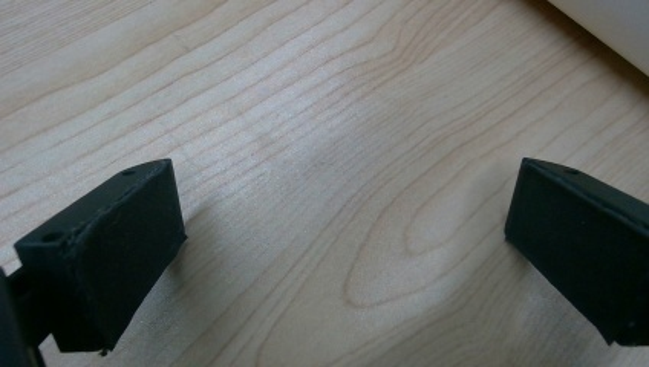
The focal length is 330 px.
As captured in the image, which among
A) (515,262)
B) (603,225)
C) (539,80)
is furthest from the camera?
(539,80)

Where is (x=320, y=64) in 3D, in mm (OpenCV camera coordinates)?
(-1, -42, 118)

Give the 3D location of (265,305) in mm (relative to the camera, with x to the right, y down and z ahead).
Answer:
(-16, 33, 89)

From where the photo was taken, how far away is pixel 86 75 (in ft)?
0.375

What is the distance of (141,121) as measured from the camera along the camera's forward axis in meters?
0.108

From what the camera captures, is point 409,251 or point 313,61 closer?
point 409,251

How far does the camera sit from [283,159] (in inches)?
4.12

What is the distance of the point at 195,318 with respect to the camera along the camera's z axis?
88mm

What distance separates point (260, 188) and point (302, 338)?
0.044 m

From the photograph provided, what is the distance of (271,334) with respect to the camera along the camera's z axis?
86 millimetres

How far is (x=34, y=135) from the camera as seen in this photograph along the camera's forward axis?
10.6 centimetres

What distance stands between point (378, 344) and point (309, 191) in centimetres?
4.6

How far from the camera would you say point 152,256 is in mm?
73

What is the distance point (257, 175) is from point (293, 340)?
48mm

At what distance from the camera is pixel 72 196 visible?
0.324 ft

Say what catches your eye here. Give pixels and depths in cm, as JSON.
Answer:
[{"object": "bin", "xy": [605, 26], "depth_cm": 11.0}]

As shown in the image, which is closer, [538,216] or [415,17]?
[538,216]

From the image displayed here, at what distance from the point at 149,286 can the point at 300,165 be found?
0.173 ft
